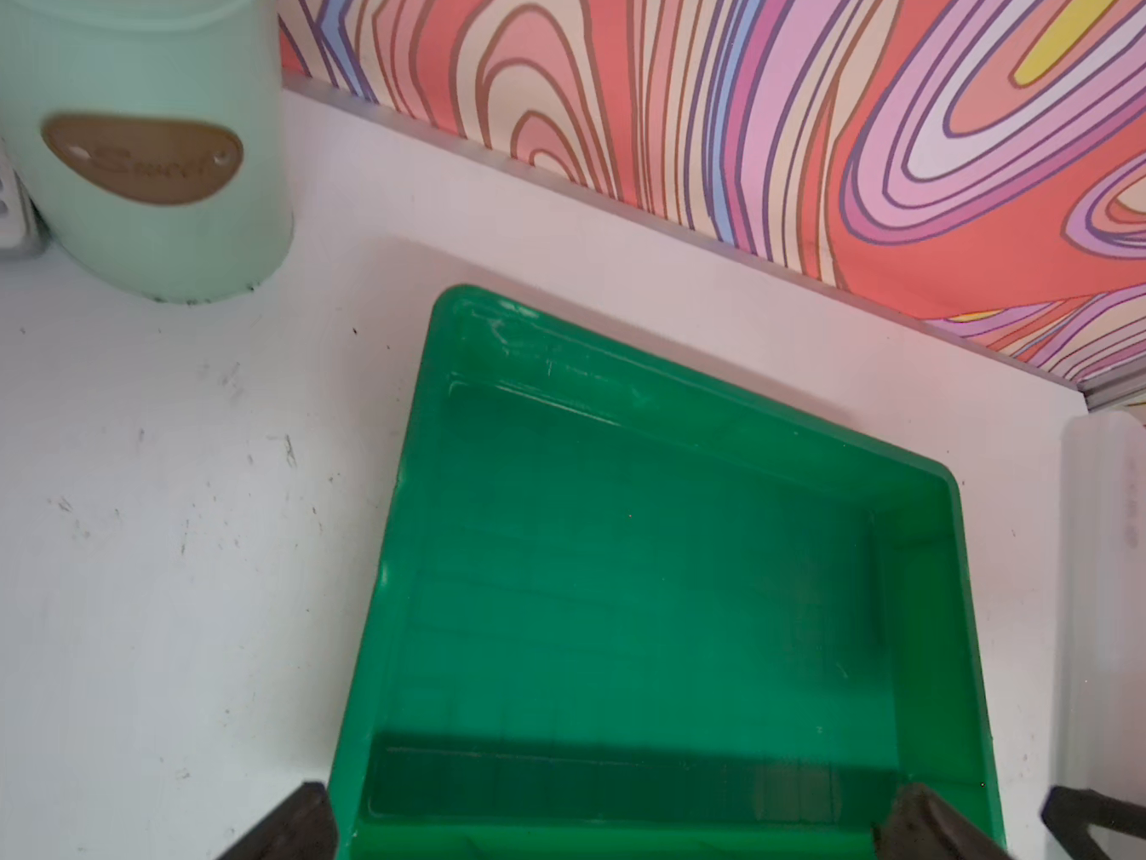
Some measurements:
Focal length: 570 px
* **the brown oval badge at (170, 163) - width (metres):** 0.032
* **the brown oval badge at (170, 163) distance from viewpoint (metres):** 0.210
